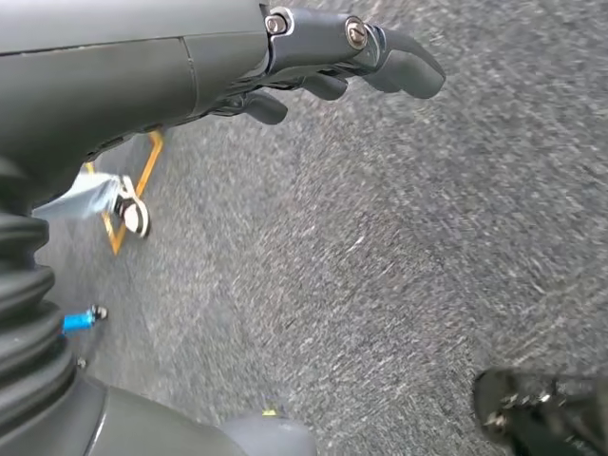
[INFO] point (x=551, y=373) camera depth: 541 mm.
[INFO] nearer of point (x=518, y=249) and point (x=134, y=217): Point (x=518, y=249).
[INFO] direct distance point (x=551, y=373)–point (x=174, y=305): 1128 mm.
